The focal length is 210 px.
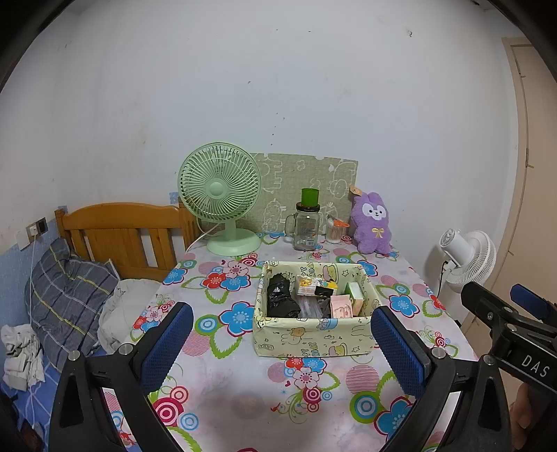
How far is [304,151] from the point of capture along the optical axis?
0.664 m

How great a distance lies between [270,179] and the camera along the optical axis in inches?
27.84

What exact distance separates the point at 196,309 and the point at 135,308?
25.0cm

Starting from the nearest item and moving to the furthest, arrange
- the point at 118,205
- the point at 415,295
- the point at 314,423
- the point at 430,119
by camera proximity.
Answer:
the point at 314,423
the point at 415,295
the point at 430,119
the point at 118,205

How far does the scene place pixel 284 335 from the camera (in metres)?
0.280

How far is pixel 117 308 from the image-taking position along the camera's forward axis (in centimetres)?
46.8

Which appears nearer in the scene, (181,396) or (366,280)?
(181,396)

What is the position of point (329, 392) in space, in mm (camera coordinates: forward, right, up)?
(256, 73, -221)

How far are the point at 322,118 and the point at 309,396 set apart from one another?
2.416 ft

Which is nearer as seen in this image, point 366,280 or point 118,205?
point 366,280

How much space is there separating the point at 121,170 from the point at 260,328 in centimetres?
83.6

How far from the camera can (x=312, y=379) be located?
0.276 metres

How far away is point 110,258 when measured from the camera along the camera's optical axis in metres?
0.792

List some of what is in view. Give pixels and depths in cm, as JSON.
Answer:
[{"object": "floral table", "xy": [223, 376], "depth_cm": 27.6}, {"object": "purple plush", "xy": [371, 223], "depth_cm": 64.3}]

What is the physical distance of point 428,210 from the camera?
0.743m

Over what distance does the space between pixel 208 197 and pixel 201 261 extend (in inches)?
7.50

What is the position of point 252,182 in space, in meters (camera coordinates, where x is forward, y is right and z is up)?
(0.511, -0.070, 0.149)

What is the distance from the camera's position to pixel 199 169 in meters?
0.469
